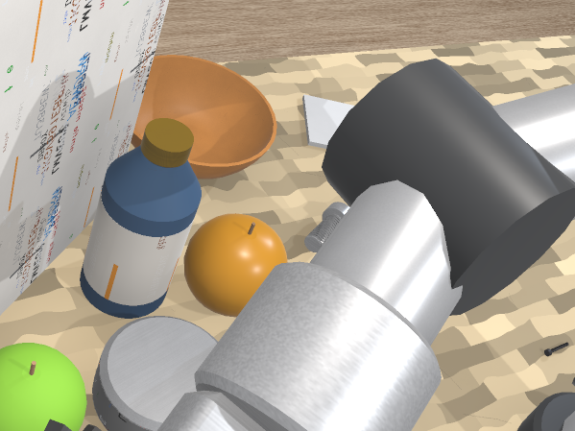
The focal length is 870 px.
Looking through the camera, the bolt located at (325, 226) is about 69.6 centimetres away.
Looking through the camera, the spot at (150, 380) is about 52.9 centimetres away.
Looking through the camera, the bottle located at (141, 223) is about 53.1 centimetres away.
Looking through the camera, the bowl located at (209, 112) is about 76.0 centimetres away.
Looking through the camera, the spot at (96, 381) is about 53.5 centimetres away.
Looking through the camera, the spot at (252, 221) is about 60.6 centimetres away.
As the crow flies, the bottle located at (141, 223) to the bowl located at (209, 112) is 24.9 centimetres.
